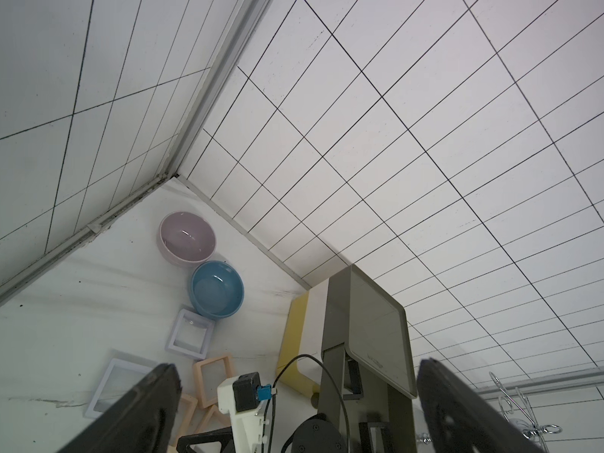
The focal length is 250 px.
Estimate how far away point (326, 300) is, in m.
0.57
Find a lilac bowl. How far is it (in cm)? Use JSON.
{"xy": [186, 236], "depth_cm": 57.3}
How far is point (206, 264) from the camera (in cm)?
54.2
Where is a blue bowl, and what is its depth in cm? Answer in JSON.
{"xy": [216, 285], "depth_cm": 56.8}
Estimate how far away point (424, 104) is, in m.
0.47
